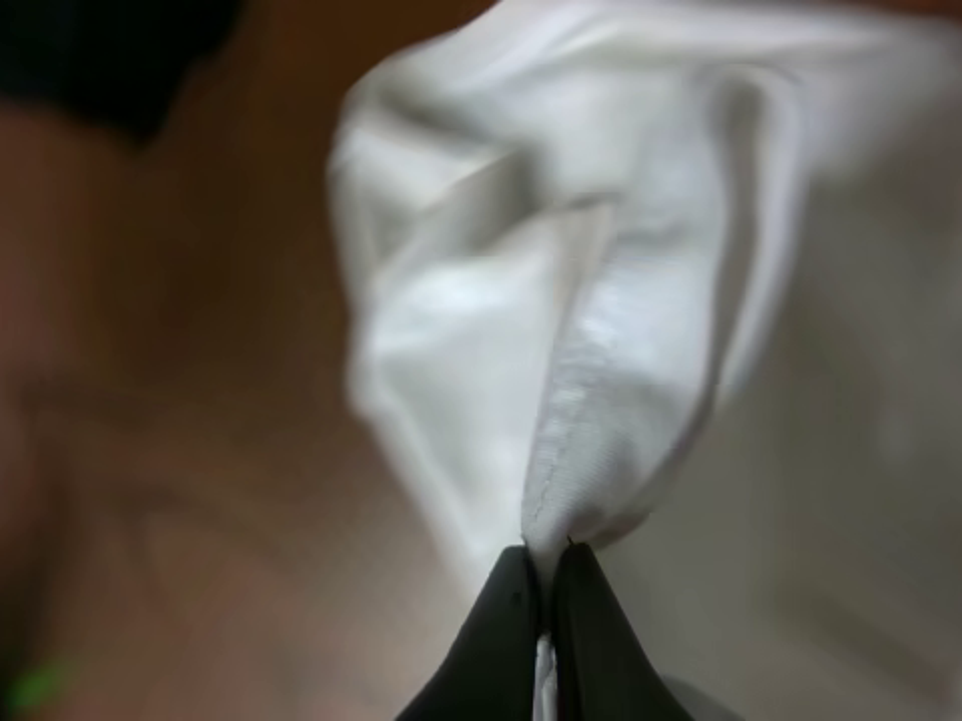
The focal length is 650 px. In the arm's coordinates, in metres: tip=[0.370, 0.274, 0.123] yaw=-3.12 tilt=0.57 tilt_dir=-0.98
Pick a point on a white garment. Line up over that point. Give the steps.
White garment: pixel (768, 263)
Where the gripper would land: (675, 479)
Offset right in the picture ≈ 0.030 m
Offset up in the picture ≈ 0.070 m
Picture right, in the arm's axes = (cos(yaw), sin(yaw)) = (cos(-3.12), sin(-3.12)) = (-1.000, -0.022)
Picture up, in the arm's axes = (-sin(yaw), cos(yaw)) = (0.022, -1.000)
Move = offset right · picture right + offset up · picture up = 0.030 · (-1.000, -0.022) + 0.070 · (0.022, -1.000) = (-0.028, -0.071) m
Target = tip + move = (0.370, 0.274) + (-0.028, -0.071) = (0.342, 0.203) m
Distance to move = √((-0.028)² + (-0.071)²) = 0.076 m
Lined up to begin with (within 0.02 m)? 0.076 ≥ 0.02, so no
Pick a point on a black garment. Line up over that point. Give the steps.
Black garment: pixel (93, 57)
Where the gripper would land: (675, 479)
Offset right in the picture ≈ -0.247 m
Offset up in the picture ≈ 0.173 m
Picture right, in the arm's axes = (cos(yaw), sin(yaw)) = (cos(-3.12), sin(-3.12)) = (-1.000, -0.022)
Picture up, in the arm's axes = (-sin(yaw), cos(yaw)) = (0.022, -1.000)
Move = offset right · picture right + offset up · picture up = -0.247 · (-1.000, -0.022) + 0.173 · (0.022, -1.000) = (0.251, -0.168) m
Target = tip + move = (0.370, 0.274) + (0.251, -0.168) = (0.621, 0.106) m
Distance to move = √(0.251² + (-0.168)²) = 0.302 m
Lined up to begin with (within 0.02 m)? 0.302 ≥ 0.02, so no
